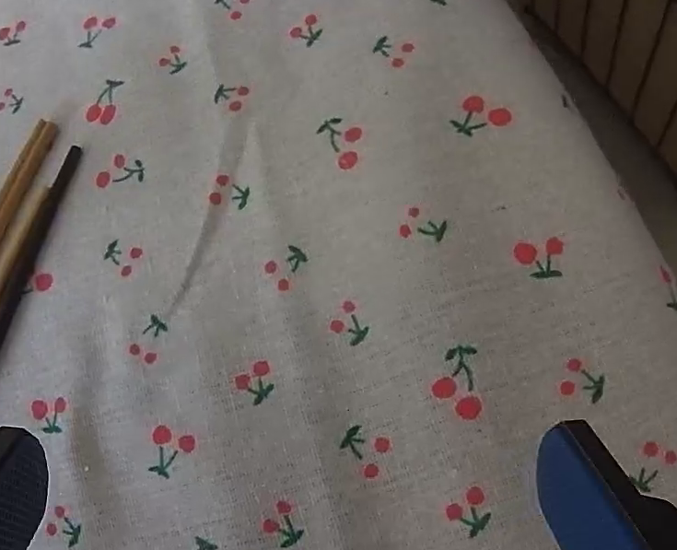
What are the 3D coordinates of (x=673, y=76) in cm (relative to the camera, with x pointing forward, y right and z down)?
(36.2, 20.4, -11.6)

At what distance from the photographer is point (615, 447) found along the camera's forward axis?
6.30 inches

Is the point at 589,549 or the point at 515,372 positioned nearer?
the point at 589,549

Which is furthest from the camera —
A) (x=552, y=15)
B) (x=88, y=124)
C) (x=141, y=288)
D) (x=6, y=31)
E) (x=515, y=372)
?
(x=552, y=15)

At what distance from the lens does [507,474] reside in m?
0.162

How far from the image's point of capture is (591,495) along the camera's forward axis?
93mm

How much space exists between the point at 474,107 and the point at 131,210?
4.34 inches

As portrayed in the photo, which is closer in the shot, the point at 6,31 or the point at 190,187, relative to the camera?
the point at 190,187

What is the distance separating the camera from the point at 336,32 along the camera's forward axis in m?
0.210

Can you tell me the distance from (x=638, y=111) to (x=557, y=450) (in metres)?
0.397

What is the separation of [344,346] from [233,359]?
1.23 inches

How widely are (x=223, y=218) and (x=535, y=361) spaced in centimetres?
9.8

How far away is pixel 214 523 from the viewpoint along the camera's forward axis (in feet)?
0.567

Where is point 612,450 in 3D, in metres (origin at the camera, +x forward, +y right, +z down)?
(0.160, 0.070, 0.045)

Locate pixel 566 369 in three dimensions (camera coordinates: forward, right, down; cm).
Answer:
(16.9, 5.9, 2.5)

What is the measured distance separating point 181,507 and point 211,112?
12.1cm

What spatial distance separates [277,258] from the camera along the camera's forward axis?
0.632 feet

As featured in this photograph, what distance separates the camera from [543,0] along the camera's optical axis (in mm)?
455

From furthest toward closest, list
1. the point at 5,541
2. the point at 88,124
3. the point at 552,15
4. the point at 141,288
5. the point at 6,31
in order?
the point at 552,15 > the point at 6,31 > the point at 88,124 > the point at 141,288 > the point at 5,541

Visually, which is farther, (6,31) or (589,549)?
(6,31)

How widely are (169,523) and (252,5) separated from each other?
16.9 centimetres

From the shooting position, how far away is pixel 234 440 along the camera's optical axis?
179 mm

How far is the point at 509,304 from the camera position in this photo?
176mm
